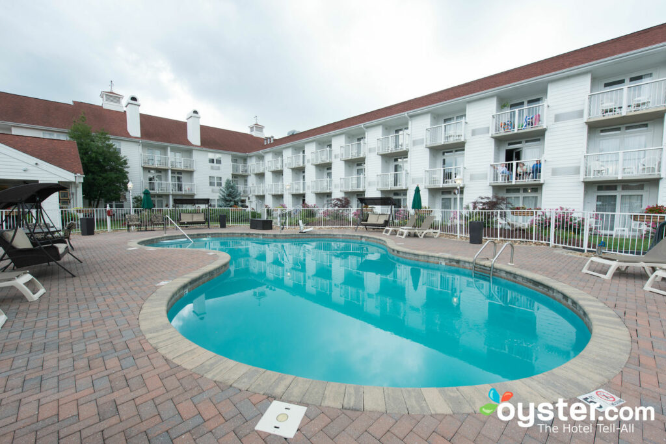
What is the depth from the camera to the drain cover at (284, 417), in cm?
180.7
